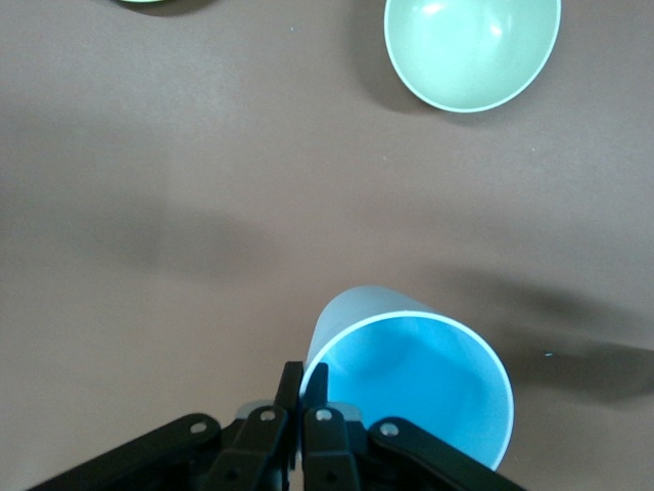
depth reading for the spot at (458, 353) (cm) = 18.2
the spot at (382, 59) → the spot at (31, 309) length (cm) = 44.9
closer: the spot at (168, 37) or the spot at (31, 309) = spot at (168, 37)
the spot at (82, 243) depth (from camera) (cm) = 40.8
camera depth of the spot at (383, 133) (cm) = 37.8
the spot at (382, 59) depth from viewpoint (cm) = 36.1
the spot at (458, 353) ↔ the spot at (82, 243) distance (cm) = 39.2
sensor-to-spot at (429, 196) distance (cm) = 39.4
